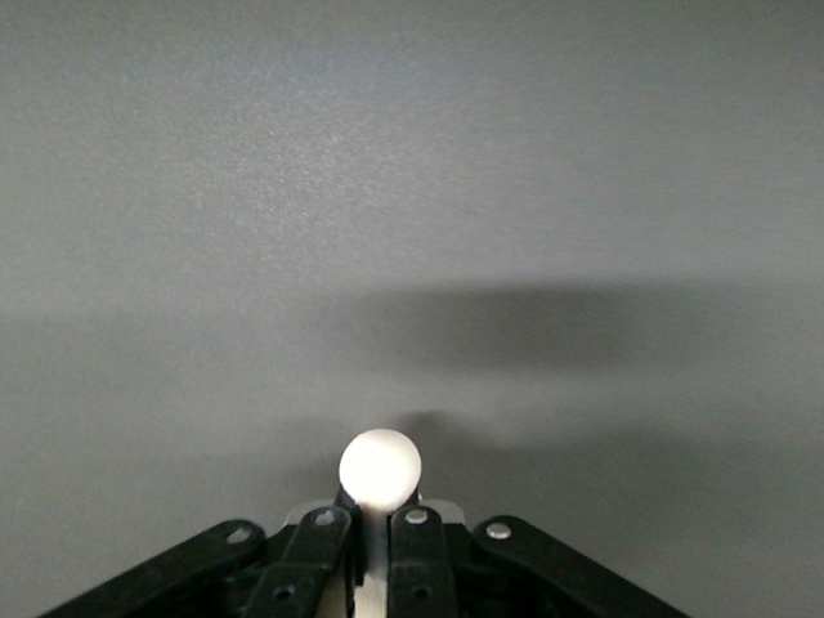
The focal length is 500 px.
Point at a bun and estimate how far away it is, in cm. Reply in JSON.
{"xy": [381, 468], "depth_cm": 13.3}
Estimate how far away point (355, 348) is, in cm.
18.2
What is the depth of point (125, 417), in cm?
19.2
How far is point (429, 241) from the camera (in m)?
0.175
